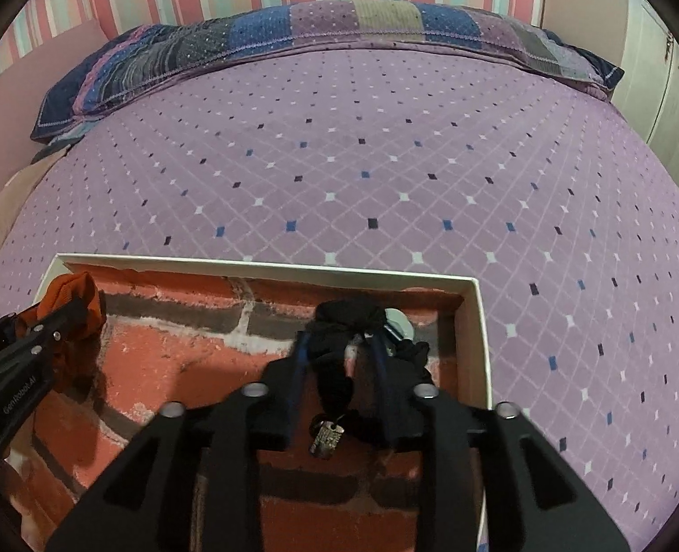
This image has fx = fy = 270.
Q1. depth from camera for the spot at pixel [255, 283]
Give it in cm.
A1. 13.8 cm

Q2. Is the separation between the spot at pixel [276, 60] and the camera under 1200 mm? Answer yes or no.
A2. yes

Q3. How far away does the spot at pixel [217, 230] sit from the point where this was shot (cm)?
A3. 18.1 cm

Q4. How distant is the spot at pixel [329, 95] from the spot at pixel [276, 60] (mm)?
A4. 324 mm

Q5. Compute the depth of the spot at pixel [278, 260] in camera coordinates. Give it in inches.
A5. 6.5 in

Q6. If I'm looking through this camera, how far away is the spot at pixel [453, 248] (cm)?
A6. 16.4 cm

